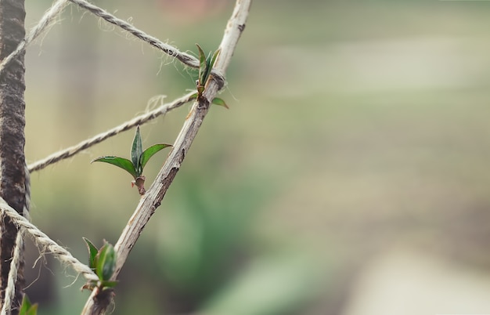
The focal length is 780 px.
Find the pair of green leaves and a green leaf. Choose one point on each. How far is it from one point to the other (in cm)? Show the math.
Pair of green leaves: pixel (135, 160), depth ≈ 33.1 cm
Green leaf: pixel (137, 152), depth ≈ 33.1 cm
Gap in the image plane ≈ 0.4 cm
Depth gap = 33.1 - 33.1 = 0.0 cm
Distance = √(gap in the image plane² + depth gap²) = √(0.4² + 0.0²) = 0.4 cm
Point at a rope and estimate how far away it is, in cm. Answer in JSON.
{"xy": [109, 133], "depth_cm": 36.3}
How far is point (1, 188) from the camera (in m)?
0.359
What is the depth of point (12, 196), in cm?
36.2
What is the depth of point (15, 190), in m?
0.363
